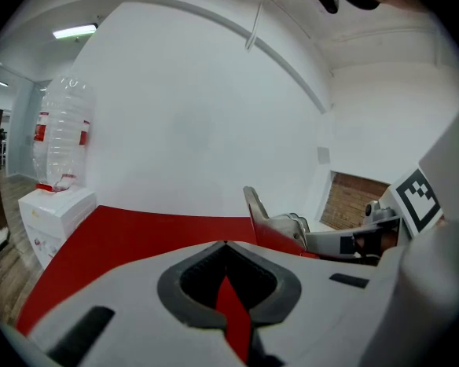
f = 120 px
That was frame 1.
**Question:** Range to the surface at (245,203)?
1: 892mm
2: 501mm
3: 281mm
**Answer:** 1: 892mm

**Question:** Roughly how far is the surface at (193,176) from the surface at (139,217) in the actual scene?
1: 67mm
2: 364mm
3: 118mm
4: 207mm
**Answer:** 2: 364mm

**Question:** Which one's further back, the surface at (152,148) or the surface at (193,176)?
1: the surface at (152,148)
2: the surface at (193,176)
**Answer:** 2: the surface at (193,176)

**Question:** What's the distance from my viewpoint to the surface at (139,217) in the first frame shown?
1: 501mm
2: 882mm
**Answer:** 1: 501mm

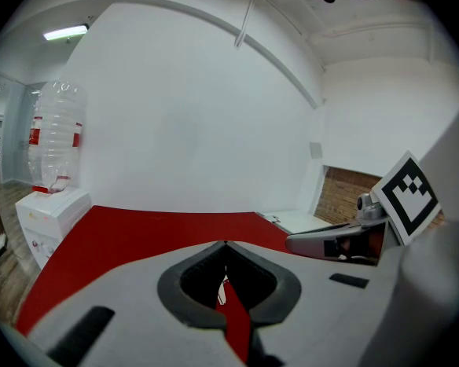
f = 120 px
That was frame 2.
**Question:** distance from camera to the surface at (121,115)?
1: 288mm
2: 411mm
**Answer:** 2: 411mm

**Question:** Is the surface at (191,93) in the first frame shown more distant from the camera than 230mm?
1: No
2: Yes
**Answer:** 2: Yes

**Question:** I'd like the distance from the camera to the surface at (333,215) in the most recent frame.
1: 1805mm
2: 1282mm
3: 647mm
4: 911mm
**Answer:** 2: 1282mm

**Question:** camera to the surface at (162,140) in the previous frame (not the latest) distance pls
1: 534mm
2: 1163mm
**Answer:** 1: 534mm

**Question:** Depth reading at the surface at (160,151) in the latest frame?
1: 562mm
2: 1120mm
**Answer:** 1: 562mm

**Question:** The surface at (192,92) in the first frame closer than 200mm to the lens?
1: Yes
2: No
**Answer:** 2: No

